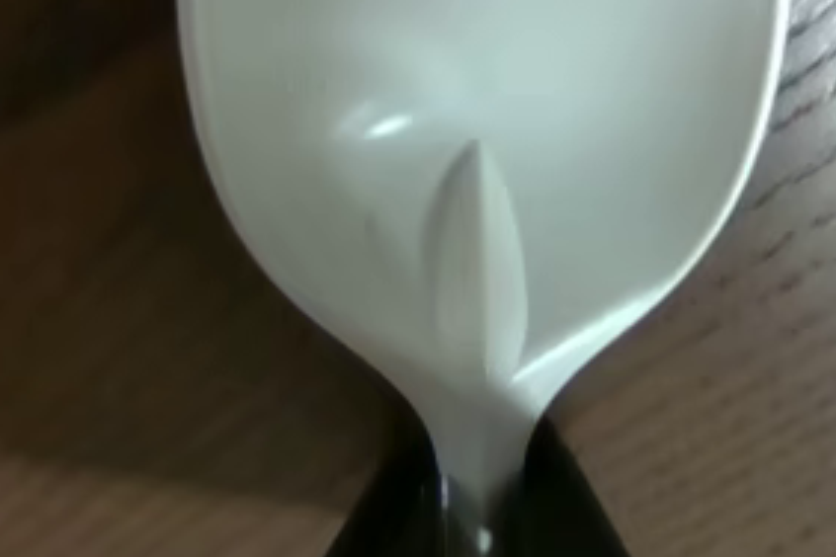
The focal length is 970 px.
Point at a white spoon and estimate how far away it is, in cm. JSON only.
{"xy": [484, 4], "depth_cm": 7.0}
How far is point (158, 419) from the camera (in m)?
0.09
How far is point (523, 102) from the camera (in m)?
0.07
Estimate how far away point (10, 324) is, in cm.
8.4
